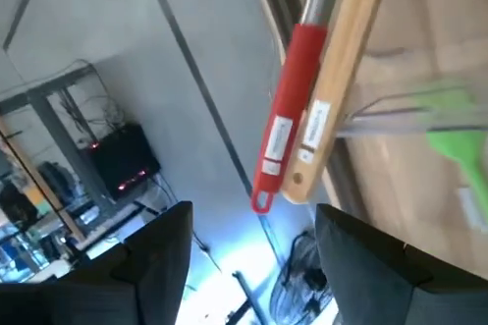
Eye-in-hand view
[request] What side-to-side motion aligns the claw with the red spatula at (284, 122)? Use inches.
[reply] 0.9in to the right
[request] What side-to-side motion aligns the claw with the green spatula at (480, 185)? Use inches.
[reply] 7.7in to the right
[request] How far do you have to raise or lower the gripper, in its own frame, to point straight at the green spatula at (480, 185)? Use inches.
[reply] 2.0in down
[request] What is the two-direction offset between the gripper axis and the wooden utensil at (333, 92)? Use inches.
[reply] 2.0in to the right; 1.2in up
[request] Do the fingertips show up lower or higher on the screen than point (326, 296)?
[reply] higher
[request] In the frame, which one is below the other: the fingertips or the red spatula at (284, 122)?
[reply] the fingertips
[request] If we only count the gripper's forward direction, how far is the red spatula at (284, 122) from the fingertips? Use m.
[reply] 0.108m
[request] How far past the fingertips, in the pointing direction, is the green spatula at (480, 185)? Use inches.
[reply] 5.6in
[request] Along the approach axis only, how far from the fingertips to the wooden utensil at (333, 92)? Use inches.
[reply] 3.9in
